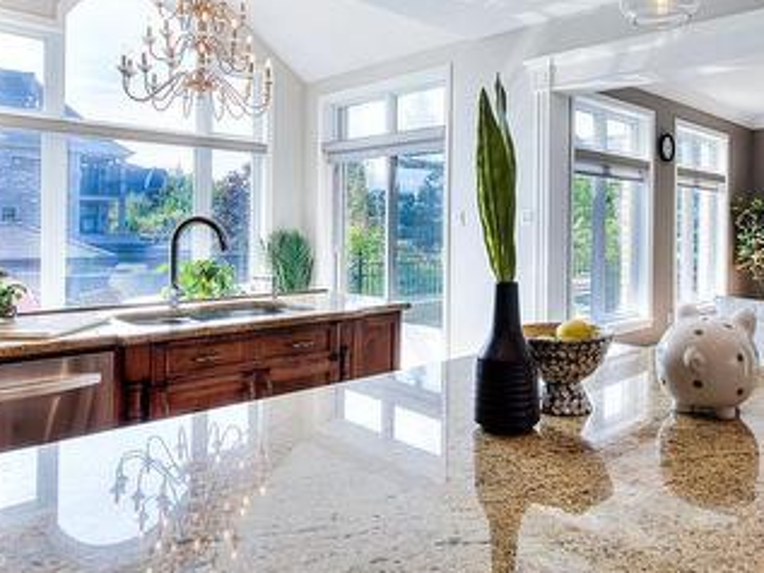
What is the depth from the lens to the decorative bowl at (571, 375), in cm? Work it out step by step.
Opposite edges: (556, 323), (556, 416)
Actual size parallel to the image plane ≈ 18.9 cm
Size in pixels = 416 - 323 = 93 px
Focal length ≈ 640 px
Depth = focal length · actual size / size in pixels = 640 · 18.9 / 93 = 130.1 cm
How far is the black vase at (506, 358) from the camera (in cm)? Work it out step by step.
Opposite edges: (507, 281), (506, 436)
Actual size parallel to the image plane ≈ 28.8 cm
Size in pixels = √((507 - 506)² + (436 - 281)²) = 155 px
Depth = focal length · actual size / size in pixels = 640 · 28.8 / 155 = 118.9 cm
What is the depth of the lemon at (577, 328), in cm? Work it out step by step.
Opposite edges: (555, 331), (599, 329)
Actual size parallel to the image plane ≈ 8.9 cm
Size in pixels = √((599 - 555)² + (331 - 329)²) = 44 px
Depth = focal length · actual size / size in pixels = 640 · 8.9 / 44 = 129.5 cm
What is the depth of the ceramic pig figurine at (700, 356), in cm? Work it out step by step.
Opposite edges: (694, 306), (694, 413)
Actual size parallel to the image plane ≈ 21.3 cm
Size in pixels = 413 - 306 = 107 px
Depth = focal length · actual size / size in pixels = 640 · 21.3 / 107 = 127.4 cm
